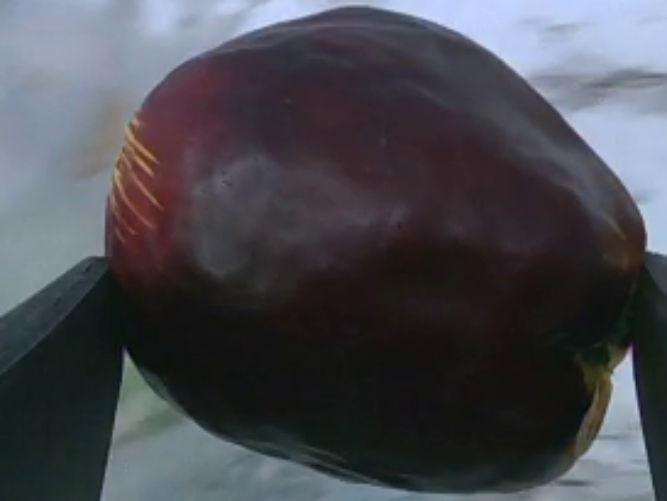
Query: How far would I have to move to get from the dark maroon fruit at <372, 248> to the spot at <550, 145> in a straight line? Answer in mm.
Result: 31 mm.
Query: What distance is the dark maroon fruit at <372, 248> from the camera at? Answer in mm.
Result: 119 mm.
Query: Does the spot at <553, 309> lie beyond 68 mm of the camera?
Result: Yes.
Query: Assess if the spot at <345, 62> is at a larger distance from the camera than the spot at <460, 3>.
Result: No.
